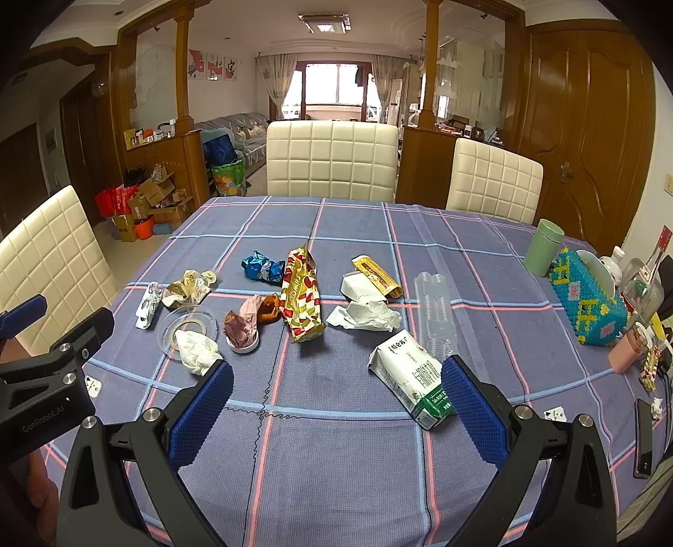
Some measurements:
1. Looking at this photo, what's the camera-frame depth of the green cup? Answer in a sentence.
The distance from the camera to the green cup comes out to 402 mm.
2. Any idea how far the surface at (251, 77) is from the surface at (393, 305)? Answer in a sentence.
Between the surface at (251, 77) and the surface at (393, 305), the distance is 6030 mm.
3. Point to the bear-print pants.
I can't find the bear-print pants in this picture.
